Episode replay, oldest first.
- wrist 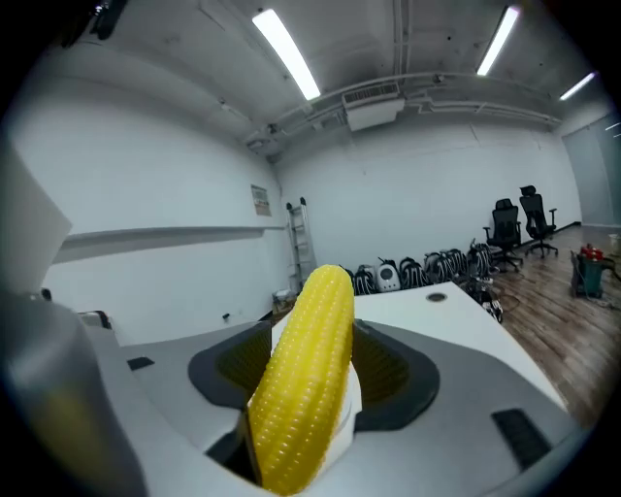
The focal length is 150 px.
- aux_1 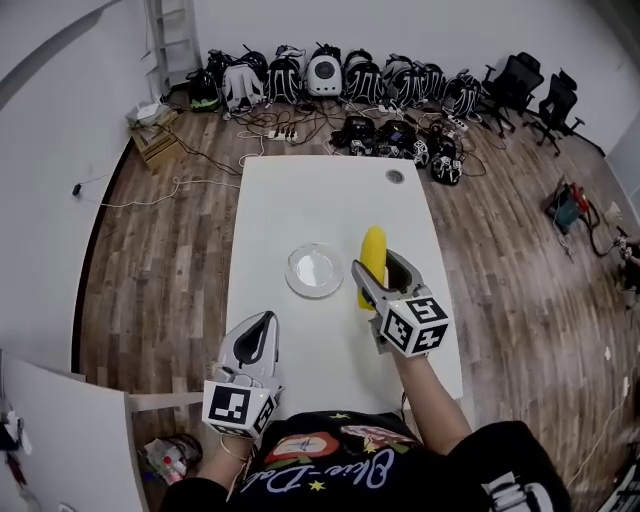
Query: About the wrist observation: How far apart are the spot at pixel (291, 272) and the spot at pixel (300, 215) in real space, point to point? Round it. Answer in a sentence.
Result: The distance of the spot at pixel (291, 272) from the spot at pixel (300, 215) is about 1.2 metres.
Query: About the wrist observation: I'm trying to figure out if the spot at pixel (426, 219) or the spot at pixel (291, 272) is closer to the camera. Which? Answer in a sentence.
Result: When the spot at pixel (426, 219) and the spot at pixel (291, 272) are compared by distance to the camera, the closer is the spot at pixel (426, 219).
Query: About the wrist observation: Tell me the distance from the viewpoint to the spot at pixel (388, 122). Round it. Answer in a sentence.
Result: The z-distance from the camera to the spot at pixel (388, 122) is 2.1 metres.
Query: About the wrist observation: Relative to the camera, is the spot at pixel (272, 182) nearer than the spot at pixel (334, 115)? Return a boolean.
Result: False
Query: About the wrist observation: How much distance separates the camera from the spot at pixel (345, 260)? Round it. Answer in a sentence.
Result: The camera sees the spot at pixel (345, 260) at a depth of 2.7 metres.
